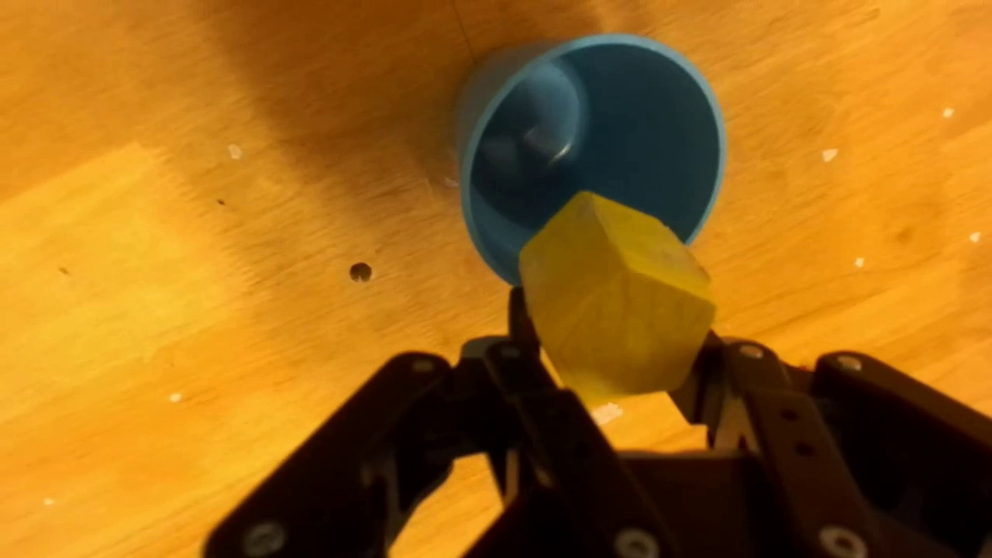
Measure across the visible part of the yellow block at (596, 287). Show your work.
Physical span: about 5.0 cm
Edges: (540, 231), (686, 376)
Span in pixels = sqrt((686 - 540)^2 + (376 - 231)^2) = 206 px
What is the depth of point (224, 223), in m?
0.23
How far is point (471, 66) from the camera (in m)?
0.22
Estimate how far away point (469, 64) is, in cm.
22.1
